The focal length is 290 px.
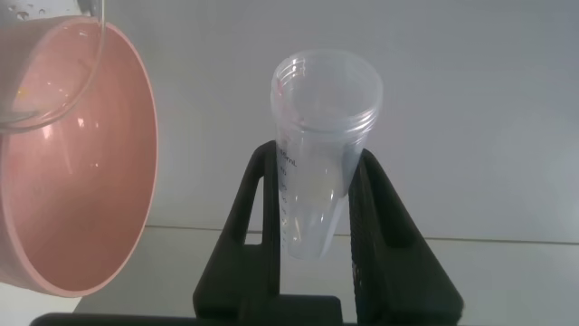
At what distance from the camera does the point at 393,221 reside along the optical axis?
8.6 cm

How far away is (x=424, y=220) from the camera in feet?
1.344

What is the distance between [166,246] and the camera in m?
0.400

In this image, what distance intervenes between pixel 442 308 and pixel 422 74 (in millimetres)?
282

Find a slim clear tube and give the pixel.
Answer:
(323, 108)

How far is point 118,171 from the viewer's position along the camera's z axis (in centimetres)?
22.3

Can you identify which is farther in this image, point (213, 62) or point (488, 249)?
point (488, 249)

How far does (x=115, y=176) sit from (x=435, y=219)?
1.289 ft

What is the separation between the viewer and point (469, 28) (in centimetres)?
27.5

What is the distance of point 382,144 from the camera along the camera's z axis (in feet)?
1.107

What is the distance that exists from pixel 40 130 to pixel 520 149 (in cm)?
47.3

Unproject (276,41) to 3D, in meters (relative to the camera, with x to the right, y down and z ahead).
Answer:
(-0.010, -0.115, 0.269)

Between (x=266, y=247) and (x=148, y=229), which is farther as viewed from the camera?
(x=148, y=229)

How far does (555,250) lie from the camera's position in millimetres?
434

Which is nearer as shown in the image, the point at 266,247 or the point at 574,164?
the point at 266,247

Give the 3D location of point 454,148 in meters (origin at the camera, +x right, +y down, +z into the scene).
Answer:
(0.199, -0.021, 0.347)

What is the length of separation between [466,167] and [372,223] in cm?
34.0

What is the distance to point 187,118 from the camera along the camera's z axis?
0.303m
